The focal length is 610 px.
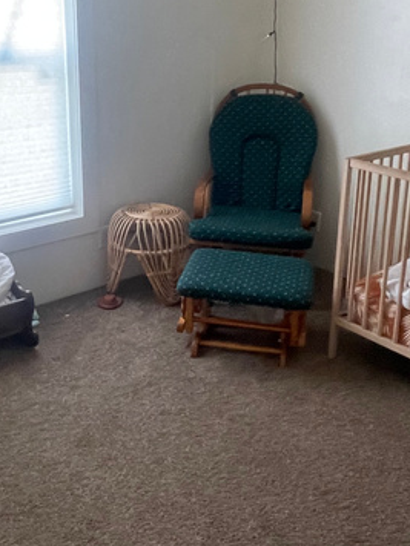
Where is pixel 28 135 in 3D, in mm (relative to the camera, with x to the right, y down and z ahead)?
(-867, -684, 2964)

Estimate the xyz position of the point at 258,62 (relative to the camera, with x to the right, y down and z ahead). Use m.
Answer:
(0.33, -1.28, 3.56)

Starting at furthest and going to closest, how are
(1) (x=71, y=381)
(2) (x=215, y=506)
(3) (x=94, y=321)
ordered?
(3) (x=94, y=321), (1) (x=71, y=381), (2) (x=215, y=506)

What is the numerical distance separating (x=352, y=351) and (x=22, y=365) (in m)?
1.43

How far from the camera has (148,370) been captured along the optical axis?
2599 millimetres

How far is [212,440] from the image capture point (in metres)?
2.17

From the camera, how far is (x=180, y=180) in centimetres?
349

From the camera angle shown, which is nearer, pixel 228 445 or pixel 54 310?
pixel 228 445

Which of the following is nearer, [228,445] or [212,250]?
[228,445]

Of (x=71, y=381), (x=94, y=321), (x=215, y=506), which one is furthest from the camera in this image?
(x=94, y=321)

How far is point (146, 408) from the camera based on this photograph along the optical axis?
2351mm

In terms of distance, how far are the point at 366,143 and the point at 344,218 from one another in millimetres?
901

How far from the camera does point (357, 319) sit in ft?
8.44

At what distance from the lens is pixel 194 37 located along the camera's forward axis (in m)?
3.26

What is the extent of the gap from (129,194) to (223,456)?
1.68 metres

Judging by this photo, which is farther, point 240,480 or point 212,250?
point 212,250

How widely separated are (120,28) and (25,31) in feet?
1.56

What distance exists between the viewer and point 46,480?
2005 millimetres

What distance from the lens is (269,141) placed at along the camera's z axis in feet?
11.1

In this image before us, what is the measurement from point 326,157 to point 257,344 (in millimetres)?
1265

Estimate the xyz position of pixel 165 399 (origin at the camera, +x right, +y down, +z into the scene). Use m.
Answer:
(-0.15, 0.48, 2.41)

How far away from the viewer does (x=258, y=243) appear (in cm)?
297

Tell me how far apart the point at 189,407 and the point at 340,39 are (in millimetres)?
2099
